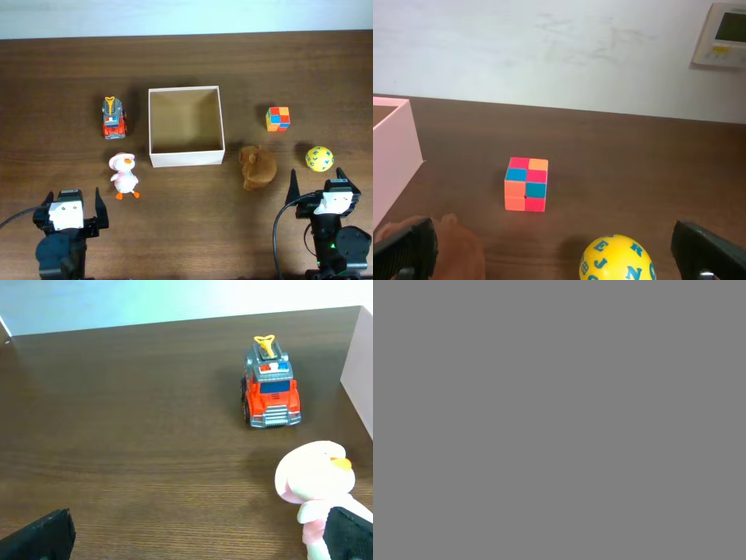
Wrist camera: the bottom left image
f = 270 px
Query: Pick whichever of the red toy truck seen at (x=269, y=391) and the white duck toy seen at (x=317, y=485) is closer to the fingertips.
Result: white duck toy
